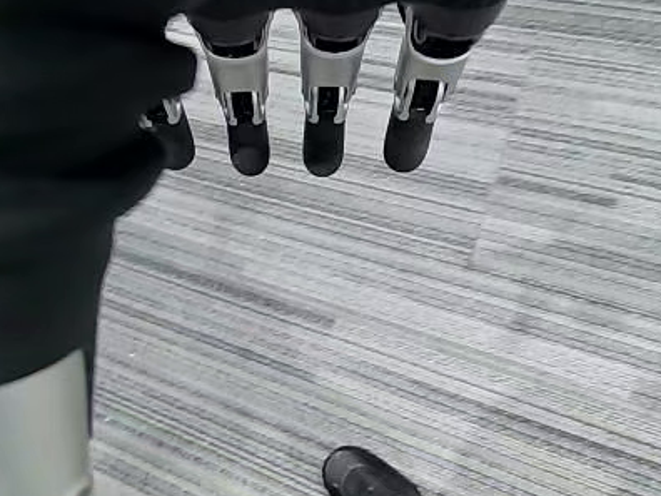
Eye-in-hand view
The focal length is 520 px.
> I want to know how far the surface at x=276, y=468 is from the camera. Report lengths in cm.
56.7
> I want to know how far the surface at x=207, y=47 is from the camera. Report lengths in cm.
12.9
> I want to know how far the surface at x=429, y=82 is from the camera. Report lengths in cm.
14.9
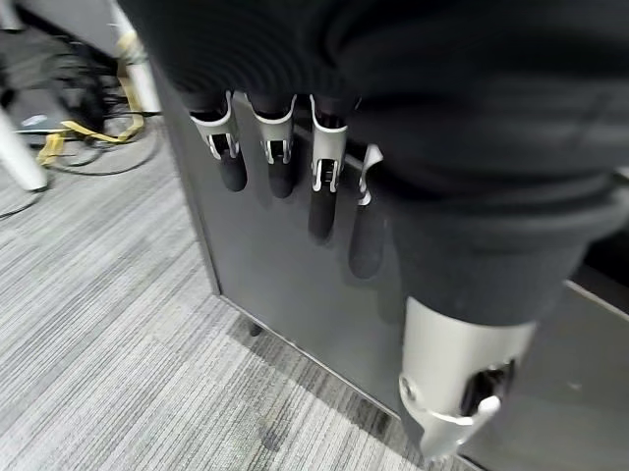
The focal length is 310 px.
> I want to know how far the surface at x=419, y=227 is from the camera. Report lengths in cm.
8.4
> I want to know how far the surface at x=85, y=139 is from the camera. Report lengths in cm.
83.6
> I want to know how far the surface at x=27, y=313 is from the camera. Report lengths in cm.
59.2
